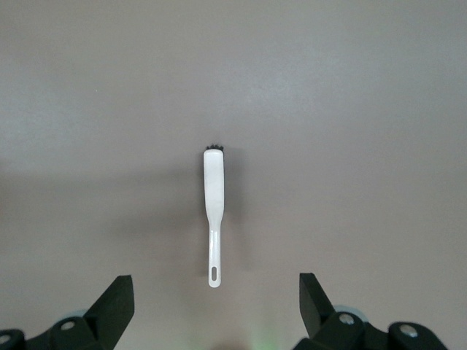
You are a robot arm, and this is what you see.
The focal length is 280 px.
> In which direction and by how much should the end effector translate sideways to align with the brush?
left: 28 mm
> Teleop check — nudging the hand 700 mm forward, would it still be short of the brush?
no
